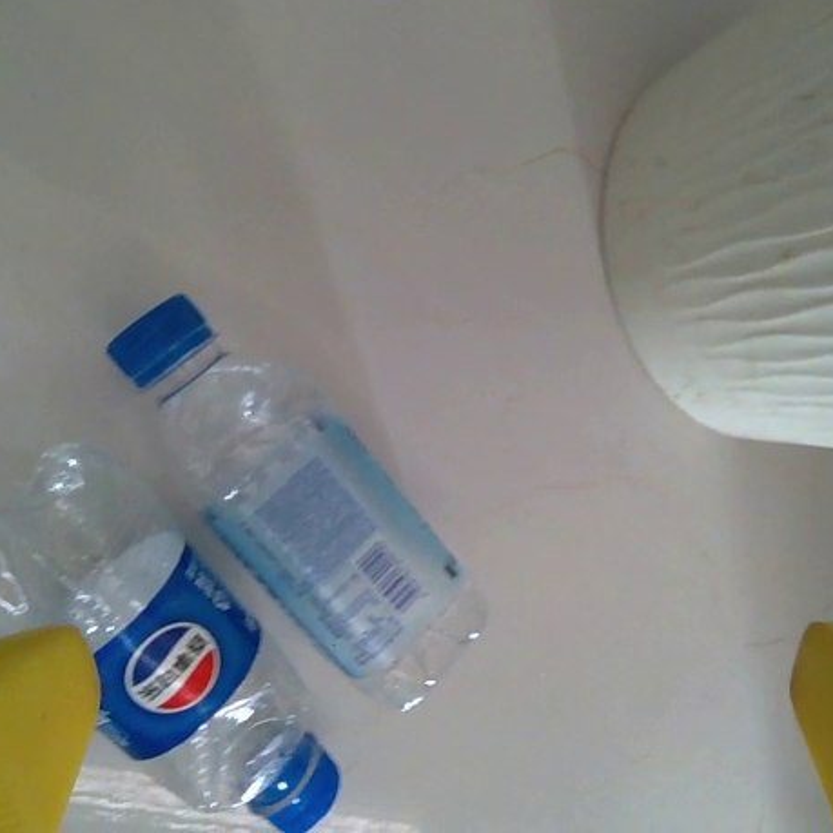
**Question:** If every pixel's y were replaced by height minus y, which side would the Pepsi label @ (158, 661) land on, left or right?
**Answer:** Left

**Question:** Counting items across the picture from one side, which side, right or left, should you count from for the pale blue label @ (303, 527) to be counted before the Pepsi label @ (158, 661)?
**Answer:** Right

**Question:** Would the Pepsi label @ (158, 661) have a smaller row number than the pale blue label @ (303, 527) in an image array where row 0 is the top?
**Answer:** No

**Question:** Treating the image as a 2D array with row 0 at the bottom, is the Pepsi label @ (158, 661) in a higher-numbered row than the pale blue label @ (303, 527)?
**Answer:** No

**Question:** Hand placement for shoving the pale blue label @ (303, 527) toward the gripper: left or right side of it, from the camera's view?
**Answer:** Left

